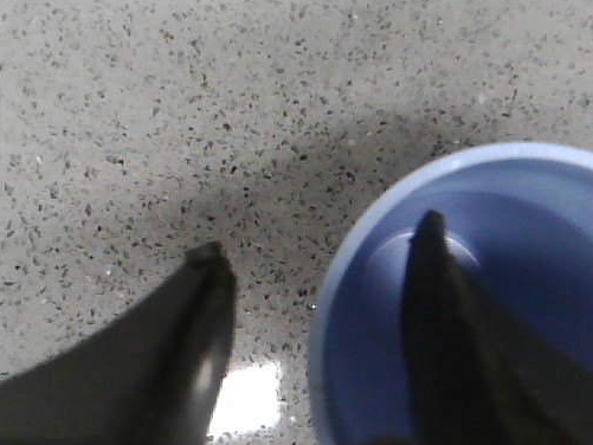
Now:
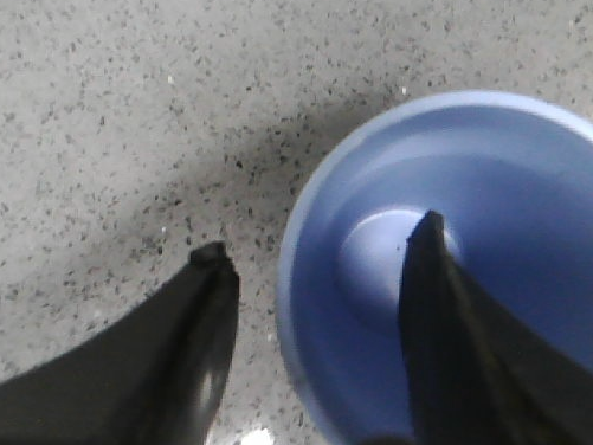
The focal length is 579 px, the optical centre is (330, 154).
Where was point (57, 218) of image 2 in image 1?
out of view
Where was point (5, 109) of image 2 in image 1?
out of view
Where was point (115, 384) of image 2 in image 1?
on the gripper
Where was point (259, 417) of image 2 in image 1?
out of view
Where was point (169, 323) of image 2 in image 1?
on the gripper
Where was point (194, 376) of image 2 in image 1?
on the gripper
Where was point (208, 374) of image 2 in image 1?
on the gripper
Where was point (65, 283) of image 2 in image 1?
out of view
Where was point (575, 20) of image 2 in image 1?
out of view
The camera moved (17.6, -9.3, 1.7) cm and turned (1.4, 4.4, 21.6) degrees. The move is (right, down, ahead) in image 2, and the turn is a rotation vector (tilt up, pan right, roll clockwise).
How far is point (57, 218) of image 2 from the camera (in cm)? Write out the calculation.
Same point in image 1: out of view, so can't triangulate
Depth ≈ 21.1 cm
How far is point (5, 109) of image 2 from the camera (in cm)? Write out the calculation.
Same point in image 1: out of view, so can't triangulate
Depth ≈ 21.8 cm
